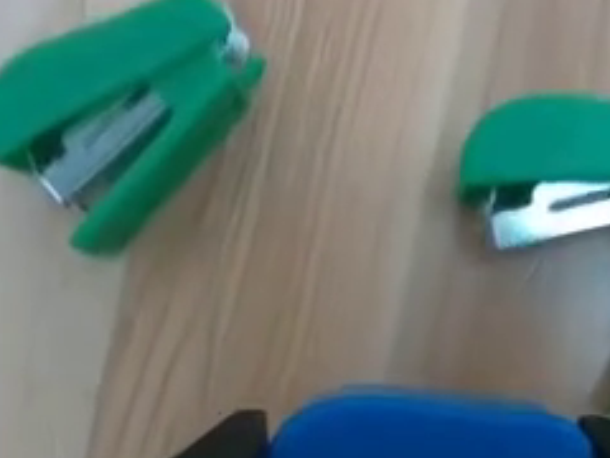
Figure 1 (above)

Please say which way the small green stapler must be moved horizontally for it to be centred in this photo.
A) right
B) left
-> A
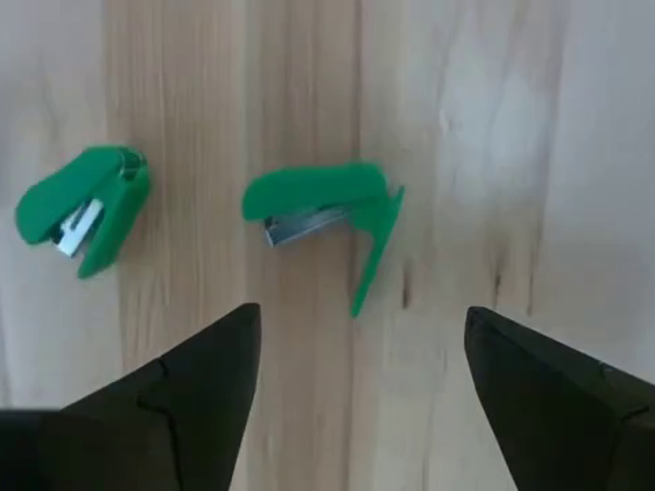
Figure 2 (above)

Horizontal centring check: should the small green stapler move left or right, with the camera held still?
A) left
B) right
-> B
